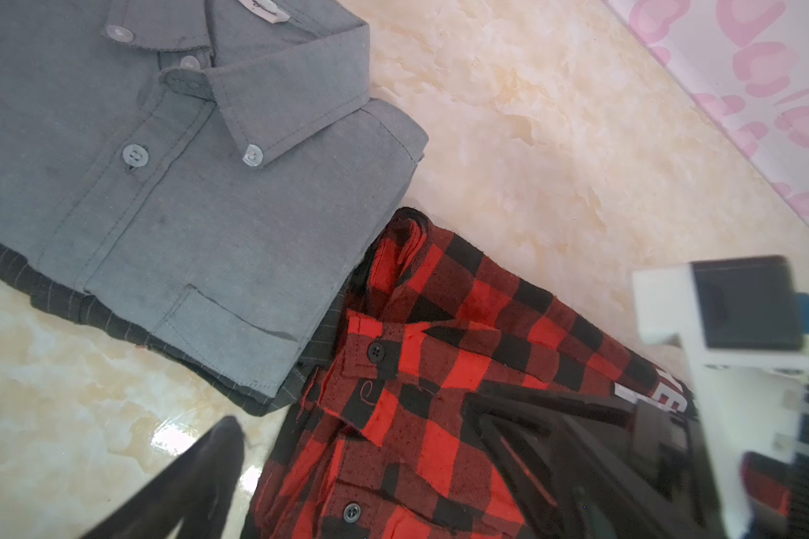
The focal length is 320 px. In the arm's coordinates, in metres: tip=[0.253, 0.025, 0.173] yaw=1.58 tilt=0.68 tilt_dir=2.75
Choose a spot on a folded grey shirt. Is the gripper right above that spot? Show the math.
Folded grey shirt: at (171, 166)
Where the gripper would land: (333, 365)
Offset right in the picture ≈ -0.099 m
Offset up in the picture ≈ 0.112 m
Picture right, in the arm's axes = (cos(yaw), sin(yaw)) = (cos(1.58), sin(1.58)) = (-0.009, 1.000)
Picture up, in the arm's axes = (-sin(yaw), cos(yaw)) = (-1.000, -0.009)
Move = offset right · picture right + offset up · picture up = -0.099 · (-0.009, 1.000) + 0.112 · (-1.000, -0.009) = (-0.111, -0.100) m
Target = tip + move = (0.253, 0.025) + (-0.111, -0.100) = (0.142, -0.075) m
Length of the move = √((-0.111)² + (-0.100)²) = 0.149 m
Lined up (within 0.02 m)? 0.149 ≥ 0.02, so no
